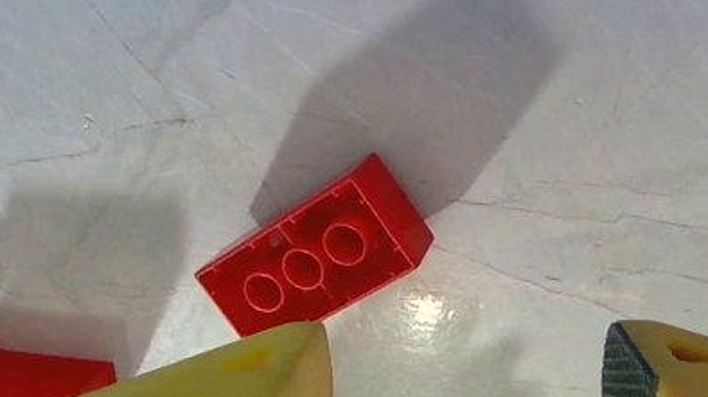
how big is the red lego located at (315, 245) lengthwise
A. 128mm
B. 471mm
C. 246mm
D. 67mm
D
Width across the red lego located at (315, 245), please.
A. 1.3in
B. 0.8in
A
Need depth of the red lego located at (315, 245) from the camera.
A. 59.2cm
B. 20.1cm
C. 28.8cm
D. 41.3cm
B
